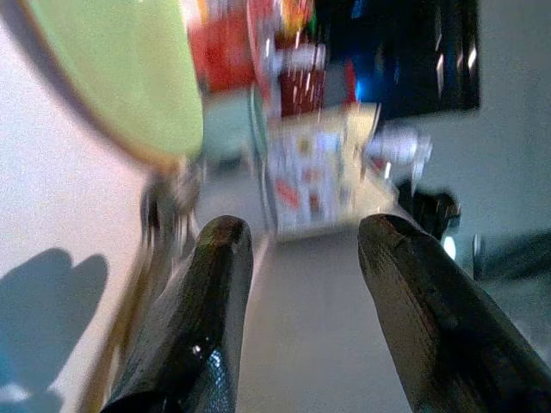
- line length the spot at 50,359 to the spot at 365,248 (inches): 5.8
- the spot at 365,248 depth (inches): 4.0
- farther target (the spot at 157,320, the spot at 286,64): spot at 286,64
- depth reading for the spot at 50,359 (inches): 6.1
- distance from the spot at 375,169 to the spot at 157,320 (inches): 20.0
